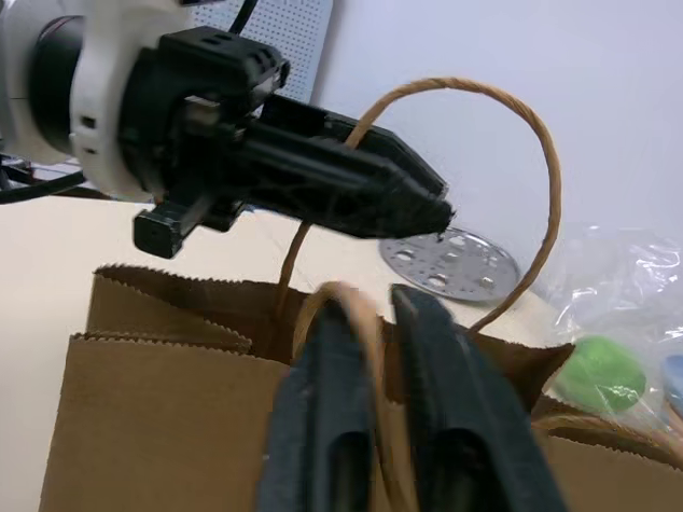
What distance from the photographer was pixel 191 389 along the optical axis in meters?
0.13

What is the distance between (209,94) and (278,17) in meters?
0.98

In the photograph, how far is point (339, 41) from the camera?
39.28 inches

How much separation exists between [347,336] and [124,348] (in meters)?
0.08

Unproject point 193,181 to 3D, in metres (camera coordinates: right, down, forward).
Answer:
(-0.043, -0.022, 0.124)

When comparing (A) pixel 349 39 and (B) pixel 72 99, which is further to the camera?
(A) pixel 349 39

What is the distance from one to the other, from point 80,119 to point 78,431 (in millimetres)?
97

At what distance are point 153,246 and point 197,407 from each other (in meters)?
0.05

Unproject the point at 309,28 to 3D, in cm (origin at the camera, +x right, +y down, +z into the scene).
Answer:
(-7.5, -53.5, 99.4)

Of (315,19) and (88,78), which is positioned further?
(315,19)

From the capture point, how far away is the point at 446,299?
21.92 inches

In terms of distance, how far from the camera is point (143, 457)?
0.14 metres

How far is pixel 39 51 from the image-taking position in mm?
127

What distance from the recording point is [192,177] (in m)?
0.13

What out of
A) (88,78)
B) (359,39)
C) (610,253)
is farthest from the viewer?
(359,39)

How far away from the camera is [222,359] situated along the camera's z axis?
0.419 feet

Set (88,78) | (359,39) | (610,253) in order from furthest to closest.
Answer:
1. (359,39)
2. (610,253)
3. (88,78)

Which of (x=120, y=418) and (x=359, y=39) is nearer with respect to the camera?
(x=120, y=418)

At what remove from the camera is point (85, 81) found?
0.12m

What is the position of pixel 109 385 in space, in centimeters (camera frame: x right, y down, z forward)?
(-7.2, 4.0, 12.9)

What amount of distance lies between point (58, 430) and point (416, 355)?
126 mm

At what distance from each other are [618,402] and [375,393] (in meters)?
0.43

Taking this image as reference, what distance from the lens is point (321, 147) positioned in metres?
0.13
